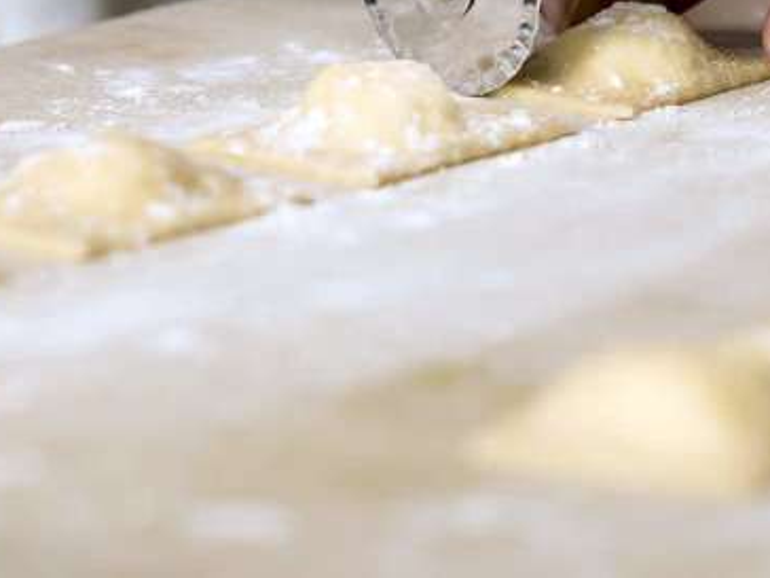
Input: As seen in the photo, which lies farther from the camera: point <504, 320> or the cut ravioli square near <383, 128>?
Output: The cut ravioli square near <383, 128>.
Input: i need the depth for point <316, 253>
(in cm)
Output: 47.8 centimeters.
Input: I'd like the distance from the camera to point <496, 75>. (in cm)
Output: 55.5 centimeters.
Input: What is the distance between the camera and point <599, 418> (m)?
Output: 0.411 meters.
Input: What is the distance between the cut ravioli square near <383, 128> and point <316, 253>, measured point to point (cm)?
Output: 4.7 centimeters.
